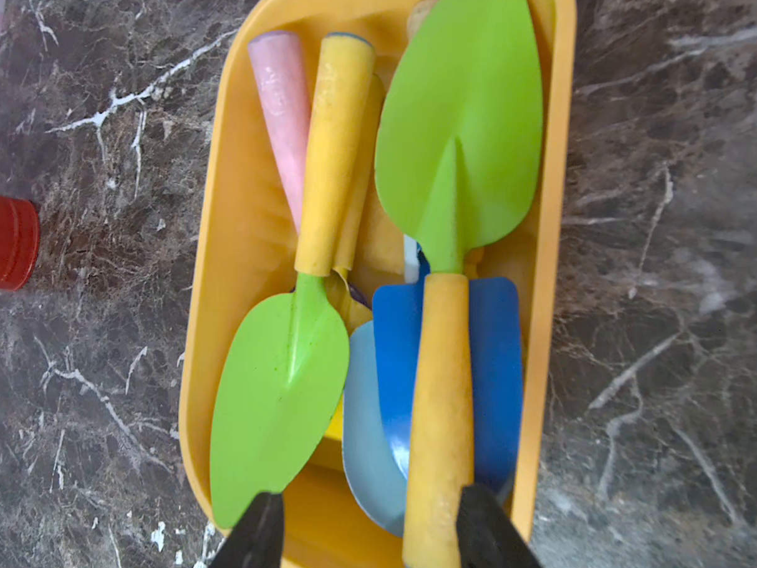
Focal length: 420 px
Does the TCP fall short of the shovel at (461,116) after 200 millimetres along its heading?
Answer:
No
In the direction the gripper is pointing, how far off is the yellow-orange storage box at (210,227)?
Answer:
137 millimetres
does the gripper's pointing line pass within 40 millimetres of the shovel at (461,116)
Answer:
No
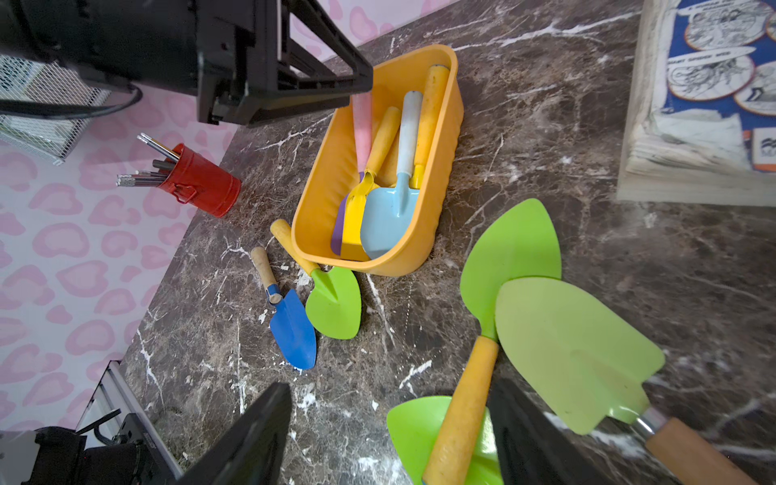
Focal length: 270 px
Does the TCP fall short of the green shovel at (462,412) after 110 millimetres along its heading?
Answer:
No
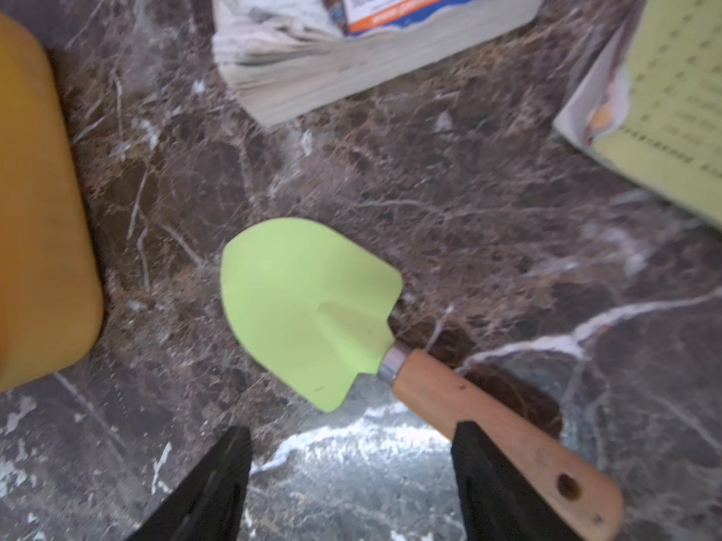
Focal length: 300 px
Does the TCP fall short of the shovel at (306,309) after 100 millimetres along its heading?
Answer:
No
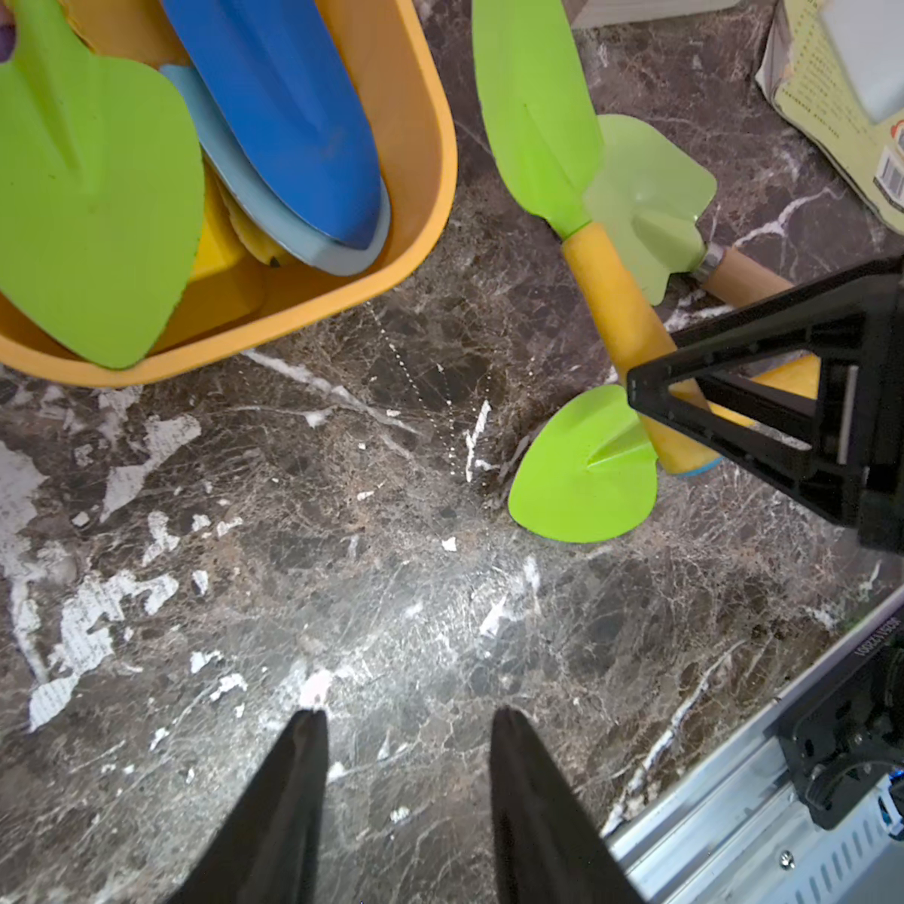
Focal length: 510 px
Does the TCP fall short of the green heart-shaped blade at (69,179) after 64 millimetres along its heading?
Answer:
Yes
